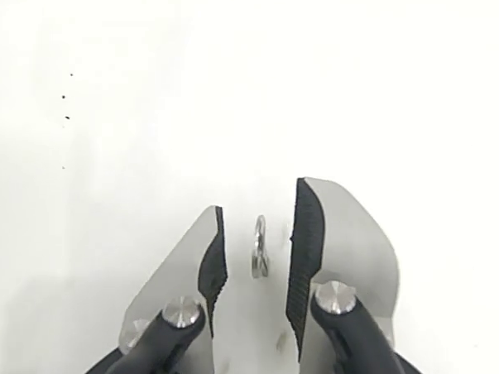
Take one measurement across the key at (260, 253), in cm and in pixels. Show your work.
Physical span ≈ 2.3 cm
Endpoints: (260, 215), (260, 277)
Span in the image = 277 − 215 = 62 px
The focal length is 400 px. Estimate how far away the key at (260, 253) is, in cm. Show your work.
Depth = focal length × physical span ÷ span in the image = 400 × 2.3 ÷ 62 = 14.8 cm
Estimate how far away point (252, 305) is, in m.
0.141
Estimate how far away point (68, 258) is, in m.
0.141
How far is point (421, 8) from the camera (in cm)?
17.6
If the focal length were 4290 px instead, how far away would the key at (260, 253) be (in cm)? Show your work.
Depth = focal length × physical span ÷ span in the image = 4290 × 2.3 ÷ 62 = 159.1 cm
